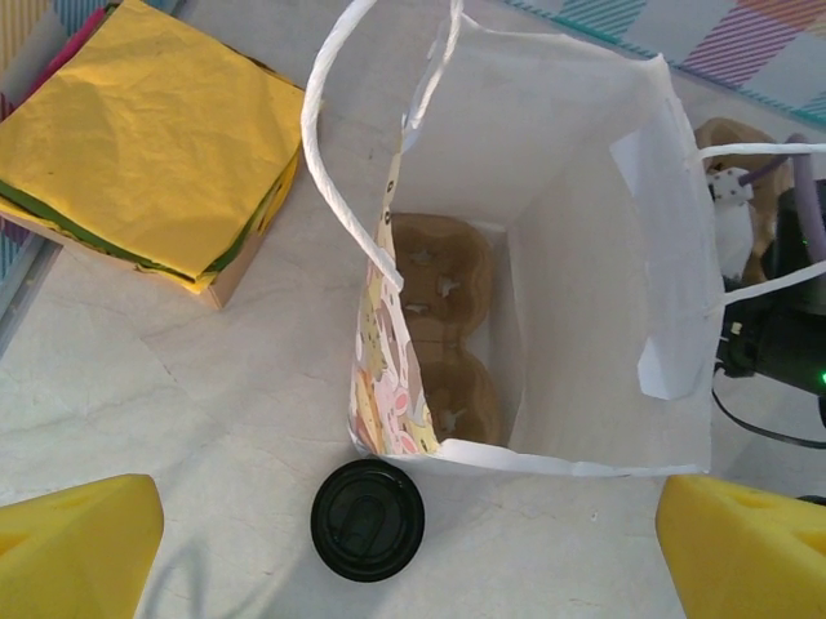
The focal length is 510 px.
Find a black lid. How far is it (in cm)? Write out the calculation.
Position in the image: (368, 508)
Endpoints: (311, 520), (423, 520)
Size in the image = 423 - 311 = 112 px
Physical size ≈ 8.9 cm
Depth = focal length * physical size / size in the image = 510 * 8.9 / 112 = 40.5 cm
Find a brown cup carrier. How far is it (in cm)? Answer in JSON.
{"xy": [443, 254], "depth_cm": 46.9}
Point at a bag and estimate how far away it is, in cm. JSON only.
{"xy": [551, 142], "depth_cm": 32.7}
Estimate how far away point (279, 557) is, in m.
0.396
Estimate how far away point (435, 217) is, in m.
0.440
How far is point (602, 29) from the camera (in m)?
0.634
